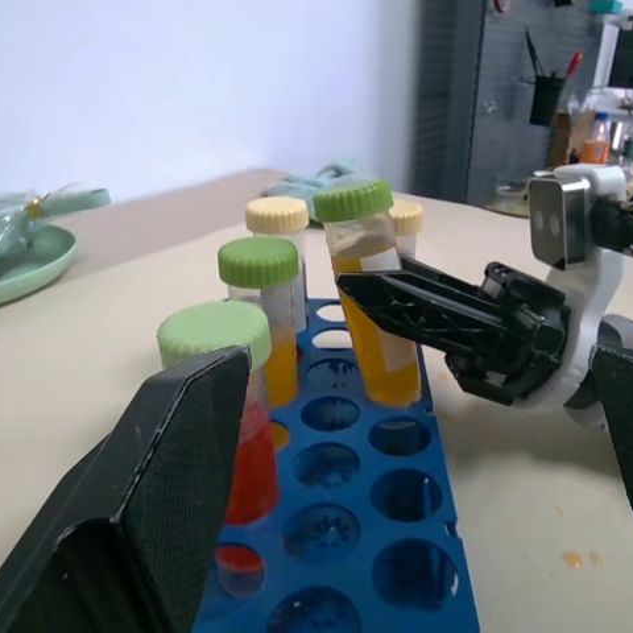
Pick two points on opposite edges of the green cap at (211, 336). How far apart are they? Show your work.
Actual size ≈ 3.3 cm
Endpoints: (157, 336), (269, 336)
Apparent size = 269 − 157 = 112 px
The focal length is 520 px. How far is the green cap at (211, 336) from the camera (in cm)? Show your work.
Distance = focal length × actual size / apparent size = 520 × 3.3 / 112 = 15.3 cm
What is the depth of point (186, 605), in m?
0.070
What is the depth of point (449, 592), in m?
0.163
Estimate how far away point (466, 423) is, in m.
0.300
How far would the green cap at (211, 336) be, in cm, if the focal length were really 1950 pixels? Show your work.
Distance = focal length × actual size / apparent size = 1950 × 3.3 / 112 = 57.5 cm
